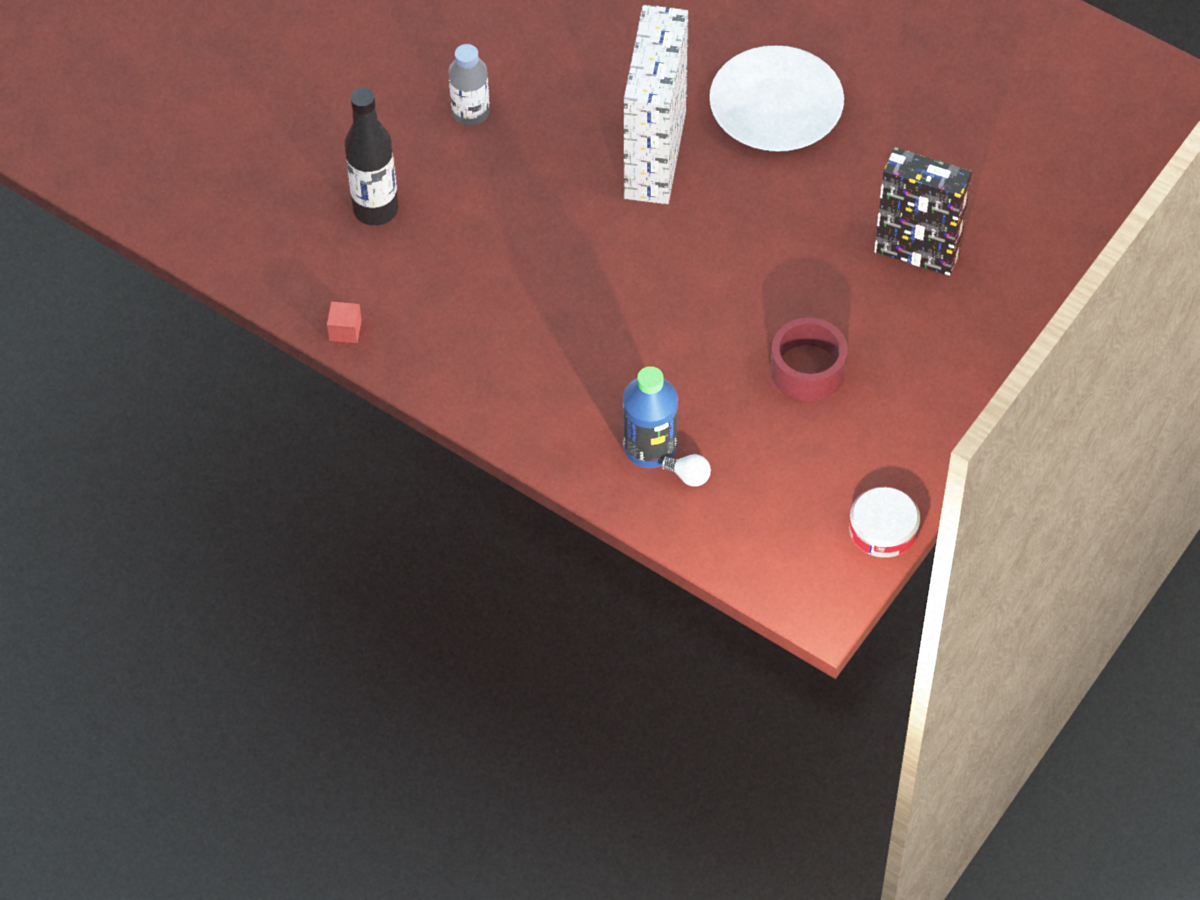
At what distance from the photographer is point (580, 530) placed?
4.797m

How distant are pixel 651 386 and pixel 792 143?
530 millimetres

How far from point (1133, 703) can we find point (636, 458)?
43.56 inches

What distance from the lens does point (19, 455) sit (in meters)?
4.880

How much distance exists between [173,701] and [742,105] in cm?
125.4

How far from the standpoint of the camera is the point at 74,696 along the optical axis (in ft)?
15.266

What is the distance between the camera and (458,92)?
4.138 m

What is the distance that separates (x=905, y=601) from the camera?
4724 millimetres

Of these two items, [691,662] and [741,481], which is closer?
[741,481]

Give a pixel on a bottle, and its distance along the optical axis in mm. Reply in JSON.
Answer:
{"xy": [650, 419], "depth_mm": 3811}

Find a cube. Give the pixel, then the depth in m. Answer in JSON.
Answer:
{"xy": [344, 322], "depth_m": 3.980}

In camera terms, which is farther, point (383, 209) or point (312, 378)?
point (312, 378)

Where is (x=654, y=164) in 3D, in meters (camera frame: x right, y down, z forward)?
(0.070, -0.369, 4.051)

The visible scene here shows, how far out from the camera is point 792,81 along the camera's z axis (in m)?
4.222

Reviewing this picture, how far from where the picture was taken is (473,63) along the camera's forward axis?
13.463ft

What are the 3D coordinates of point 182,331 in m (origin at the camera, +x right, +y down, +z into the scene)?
(-0.666, -0.189, 5.002)

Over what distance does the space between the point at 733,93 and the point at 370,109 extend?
21.45 inches

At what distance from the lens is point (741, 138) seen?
13.609 feet
